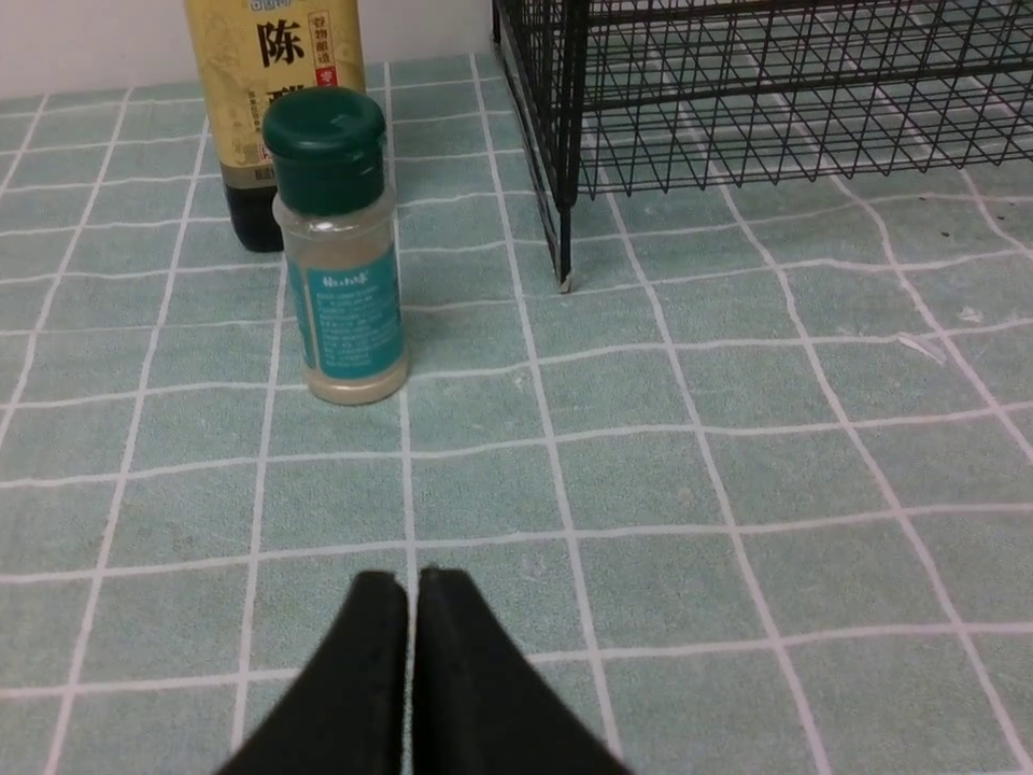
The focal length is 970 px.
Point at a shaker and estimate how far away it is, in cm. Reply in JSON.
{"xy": [340, 249], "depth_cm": 29.8}
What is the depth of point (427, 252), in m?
0.411
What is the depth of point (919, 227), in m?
0.396
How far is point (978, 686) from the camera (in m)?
0.249
